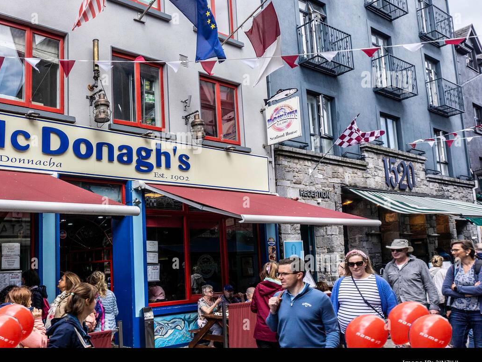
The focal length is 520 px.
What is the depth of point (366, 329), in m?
3.822
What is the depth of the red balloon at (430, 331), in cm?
358.8
